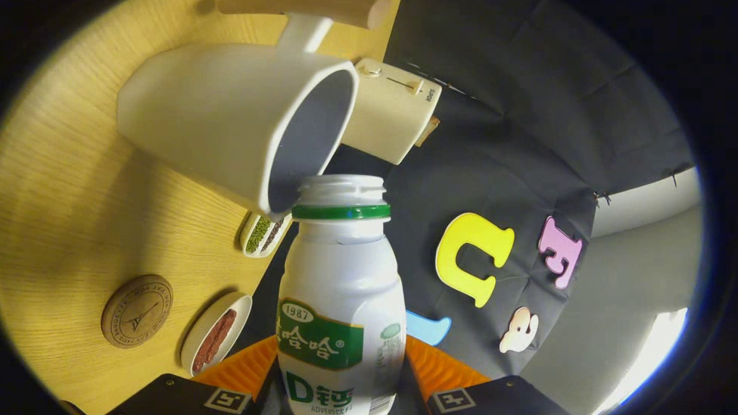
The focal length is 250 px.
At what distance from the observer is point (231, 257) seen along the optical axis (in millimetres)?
324

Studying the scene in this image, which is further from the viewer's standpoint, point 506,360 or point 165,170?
point 506,360

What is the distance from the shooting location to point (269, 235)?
40.3 centimetres

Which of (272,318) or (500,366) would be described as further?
(500,366)

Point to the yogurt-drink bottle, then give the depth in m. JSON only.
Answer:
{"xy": [340, 310], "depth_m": 0.075}

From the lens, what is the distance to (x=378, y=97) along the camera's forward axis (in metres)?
0.36

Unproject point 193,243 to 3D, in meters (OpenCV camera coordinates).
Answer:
(-0.180, 0.037, 0.206)

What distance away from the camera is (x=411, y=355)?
99 mm

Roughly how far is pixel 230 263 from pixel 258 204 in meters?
0.32

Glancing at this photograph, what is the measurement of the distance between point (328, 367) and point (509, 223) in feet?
3.33

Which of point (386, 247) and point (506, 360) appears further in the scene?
point (506, 360)

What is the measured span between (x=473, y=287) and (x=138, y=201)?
0.94 metres

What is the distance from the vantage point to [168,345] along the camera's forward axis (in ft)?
0.60

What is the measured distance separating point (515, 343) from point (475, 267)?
50.3cm

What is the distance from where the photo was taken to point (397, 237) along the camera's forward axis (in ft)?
2.54

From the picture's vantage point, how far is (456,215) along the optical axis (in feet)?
2.76

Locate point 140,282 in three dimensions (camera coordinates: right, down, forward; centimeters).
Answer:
(-18.1, 6.2, 12.5)

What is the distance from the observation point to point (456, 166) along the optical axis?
2.895ft
